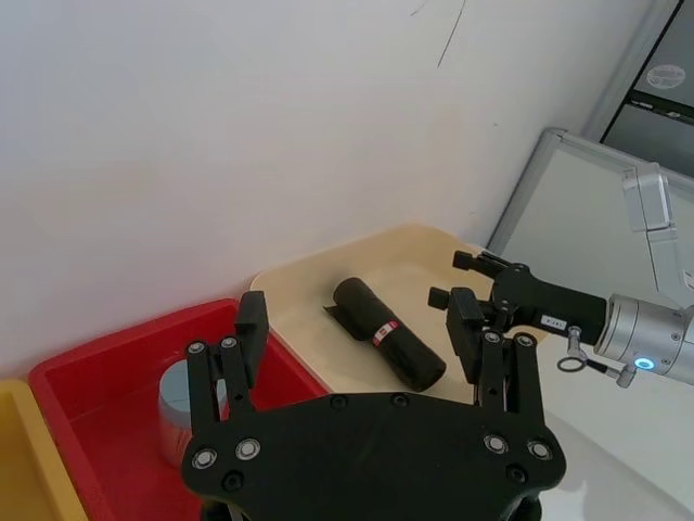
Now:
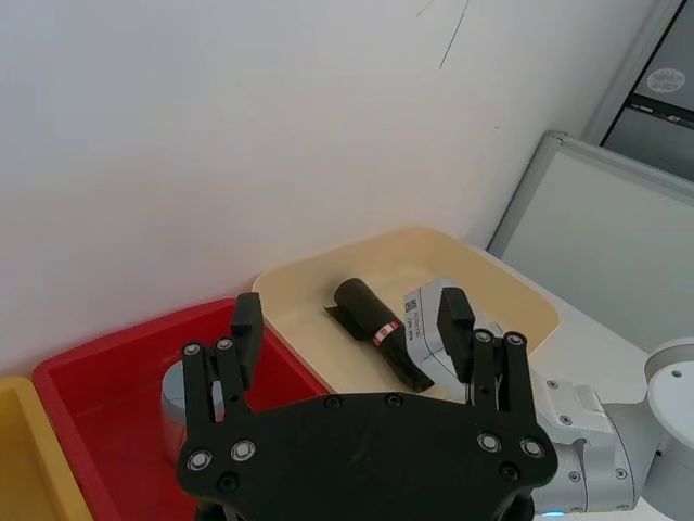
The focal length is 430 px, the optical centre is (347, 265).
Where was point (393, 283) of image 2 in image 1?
[392, 282]
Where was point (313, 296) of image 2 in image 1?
[312, 296]
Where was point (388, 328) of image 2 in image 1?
[387, 327]
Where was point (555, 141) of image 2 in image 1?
[555, 138]
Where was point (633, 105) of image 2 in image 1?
[633, 102]
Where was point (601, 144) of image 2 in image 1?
[601, 141]
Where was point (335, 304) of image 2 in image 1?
[334, 303]
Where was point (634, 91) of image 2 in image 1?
[634, 87]
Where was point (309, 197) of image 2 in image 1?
[307, 196]
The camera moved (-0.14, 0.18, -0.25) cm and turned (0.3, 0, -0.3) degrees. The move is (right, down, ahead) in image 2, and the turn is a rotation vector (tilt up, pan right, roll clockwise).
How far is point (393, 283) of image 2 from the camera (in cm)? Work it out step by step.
Match in image 1: (392, 282)
Lens distortion: small
With the camera's turn undone = (392, 282) rotated by (-0.3, 0, 0.3) degrees = (392, 284)
Shift in x = 392 − 393 = -1 px, too small to triangulate
Depth ≈ 63.8 cm
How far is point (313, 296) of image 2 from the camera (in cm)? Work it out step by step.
Match in image 1: (312, 296)
Lens distortion: small
With the camera's turn undone = (312, 296) rotated by (-0.3, 0, 0.3) degrees = (312, 298)
Shift in y = 298 − 296 = 2 px, too small to triangulate
Depth ≈ 54.7 cm
